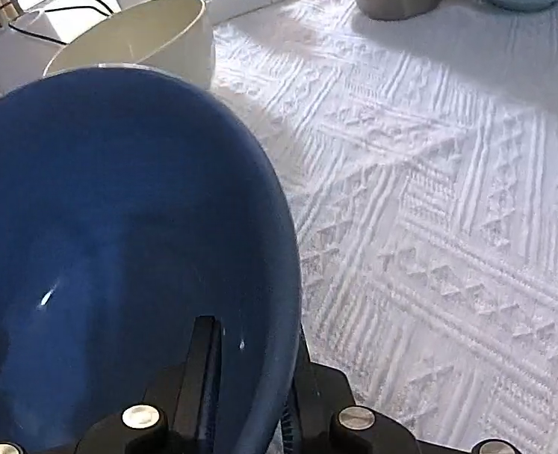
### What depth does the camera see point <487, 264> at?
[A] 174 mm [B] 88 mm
A

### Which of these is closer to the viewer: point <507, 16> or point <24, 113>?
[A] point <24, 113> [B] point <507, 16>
A

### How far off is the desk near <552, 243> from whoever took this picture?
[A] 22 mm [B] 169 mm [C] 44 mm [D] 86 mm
B

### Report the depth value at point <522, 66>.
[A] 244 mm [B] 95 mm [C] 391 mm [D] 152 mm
A

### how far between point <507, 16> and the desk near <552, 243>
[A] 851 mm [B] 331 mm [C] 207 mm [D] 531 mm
C

